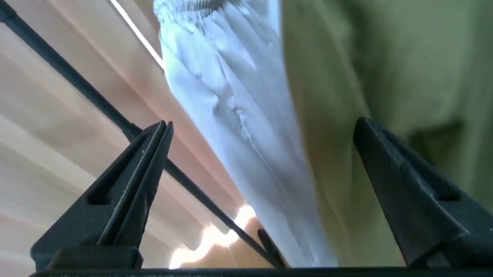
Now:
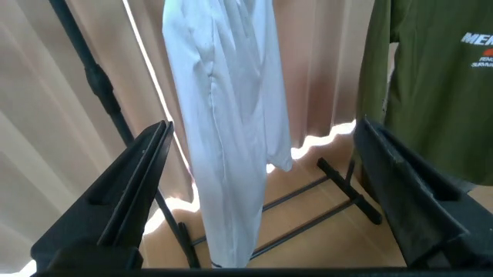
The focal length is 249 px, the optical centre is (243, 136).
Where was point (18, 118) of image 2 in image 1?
[100, 171]
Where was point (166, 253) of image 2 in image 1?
[254, 256]
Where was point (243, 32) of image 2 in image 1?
[263, 40]
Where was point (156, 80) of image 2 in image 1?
hidden
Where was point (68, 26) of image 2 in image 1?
[99, 101]
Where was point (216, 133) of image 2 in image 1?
[261, 161]
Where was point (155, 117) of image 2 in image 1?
hidden
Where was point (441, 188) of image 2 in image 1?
on the gripper
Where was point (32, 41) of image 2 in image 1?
[89, 107]
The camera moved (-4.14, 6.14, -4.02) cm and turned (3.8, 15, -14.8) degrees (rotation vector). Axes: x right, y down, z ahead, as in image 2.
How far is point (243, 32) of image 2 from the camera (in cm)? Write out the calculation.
In image 1: (263, 40)
Lens distortion: small
Corrected for the turn = (263, 40) rotated by (-3.8, -15, 14.8) degrees = (220, 58)
Shift in y = 58 - 32 = 26 px
Pixels from centre = 58 - 136 = -78 px
Depth = (focal length * move down - pixels from centre * move ahead) / shift = (249 * 6.14 - (-78) * (-4.02)) / 26 = (1528.86 - 313.56) / 26 = 1215.3 / 26 = 46.7 cm
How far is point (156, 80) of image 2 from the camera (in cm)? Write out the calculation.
In image 1: hidden, so can't triangulate
Estimated depth ≈ 76.1 cm
